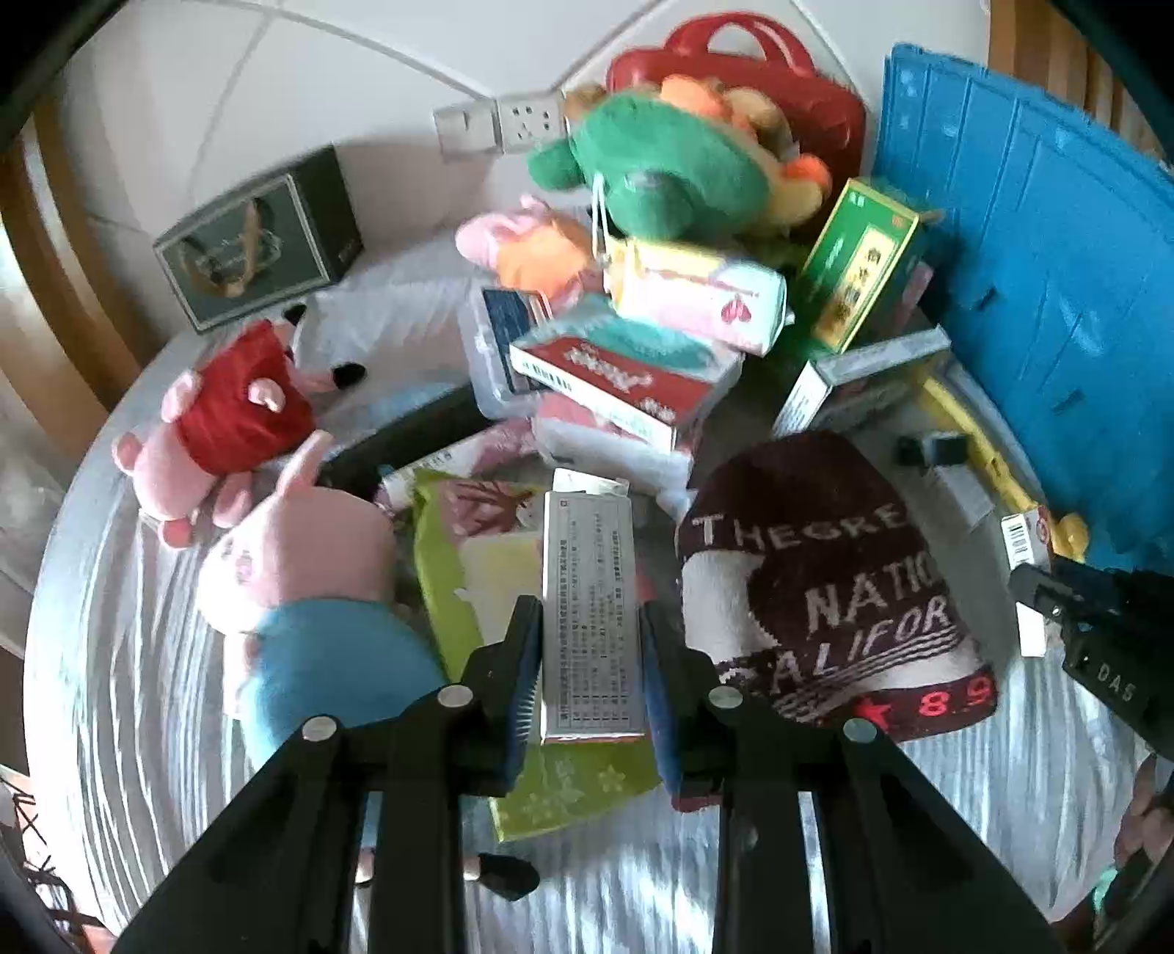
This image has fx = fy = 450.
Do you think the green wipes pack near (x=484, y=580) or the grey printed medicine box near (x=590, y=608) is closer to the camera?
grey printed medicine box

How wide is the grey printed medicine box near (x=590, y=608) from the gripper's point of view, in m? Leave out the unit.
0.025

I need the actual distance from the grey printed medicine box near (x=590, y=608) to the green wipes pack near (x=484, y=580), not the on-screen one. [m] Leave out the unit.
0.077

